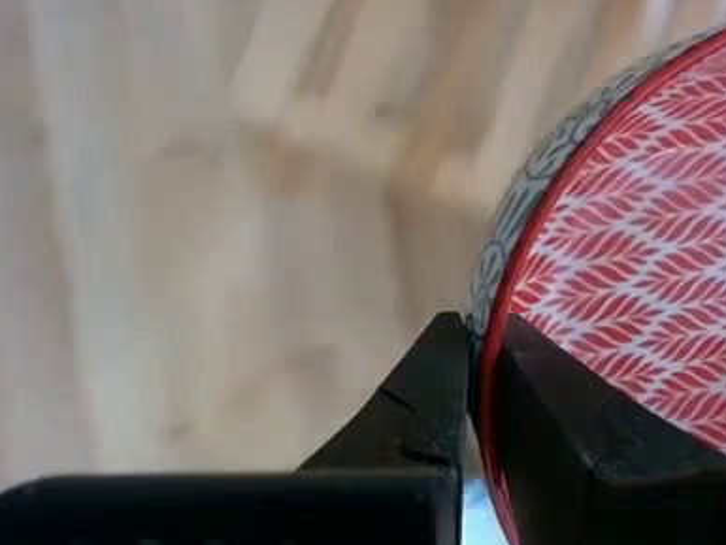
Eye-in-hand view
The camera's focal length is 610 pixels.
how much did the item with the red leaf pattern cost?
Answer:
i can't tell its price from a photo.
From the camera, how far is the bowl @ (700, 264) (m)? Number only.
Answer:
0.136
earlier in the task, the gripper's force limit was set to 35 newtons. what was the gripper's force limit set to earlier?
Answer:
it was set to 35 newtons.
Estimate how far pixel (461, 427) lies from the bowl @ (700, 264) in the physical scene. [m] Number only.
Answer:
0.097
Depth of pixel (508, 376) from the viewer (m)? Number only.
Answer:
0.085
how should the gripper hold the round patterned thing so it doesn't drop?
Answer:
pinch the rim firmly but gently
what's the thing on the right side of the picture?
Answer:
a bowl with a red leaf pattern
